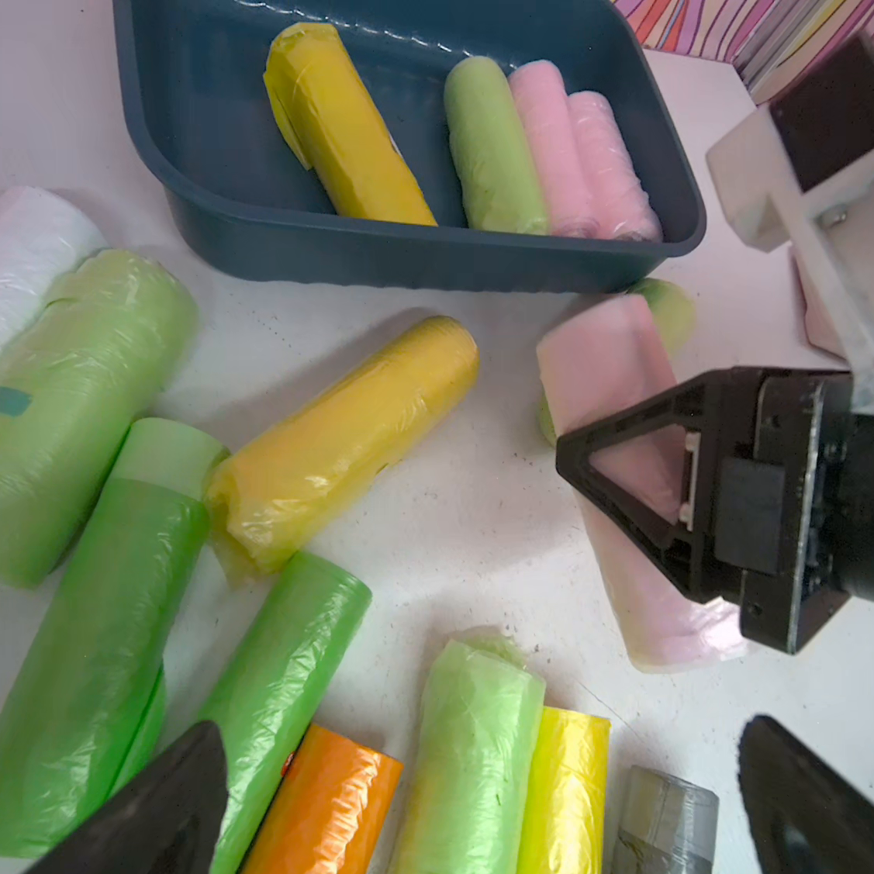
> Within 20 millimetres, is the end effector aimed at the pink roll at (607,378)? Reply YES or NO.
NO
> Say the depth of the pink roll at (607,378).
Approximately 201 millimetres
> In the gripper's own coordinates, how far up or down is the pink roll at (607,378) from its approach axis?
Up 22 millimetres
